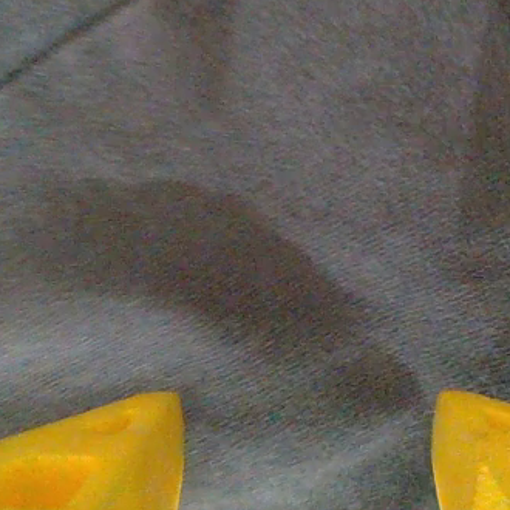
Operator: Please say distance from gripper finger tip until the cloth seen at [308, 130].
Robot: 4.7 centimetres.
